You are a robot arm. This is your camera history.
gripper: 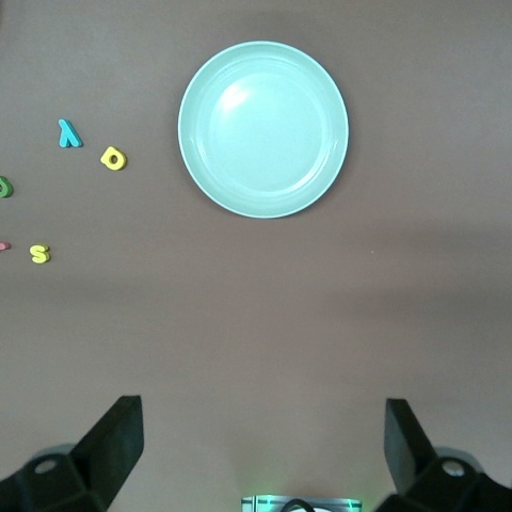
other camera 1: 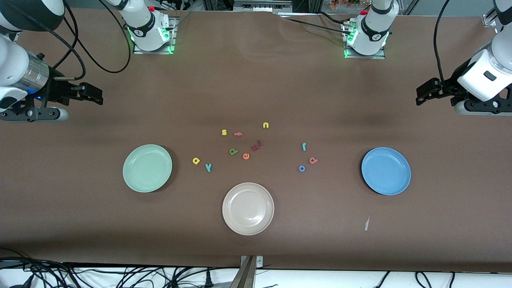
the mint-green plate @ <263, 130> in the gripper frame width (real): 0.200 metres
